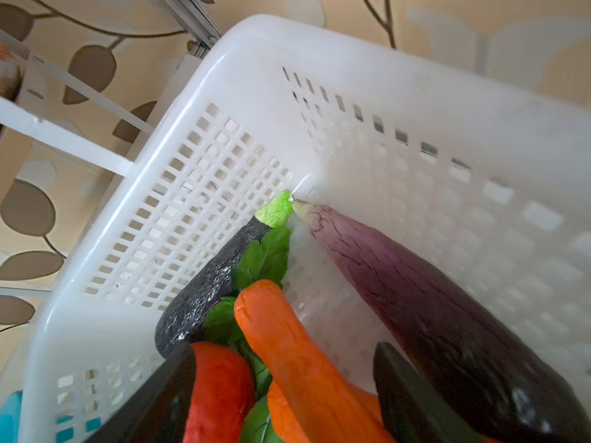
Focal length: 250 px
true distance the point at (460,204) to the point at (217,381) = 147 mm
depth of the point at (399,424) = 79 mm
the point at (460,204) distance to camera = 81 mm
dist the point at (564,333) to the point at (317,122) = 123 mm
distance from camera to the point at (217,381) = 143 mm
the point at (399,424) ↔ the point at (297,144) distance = 153 mm
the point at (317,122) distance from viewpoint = 137 mm
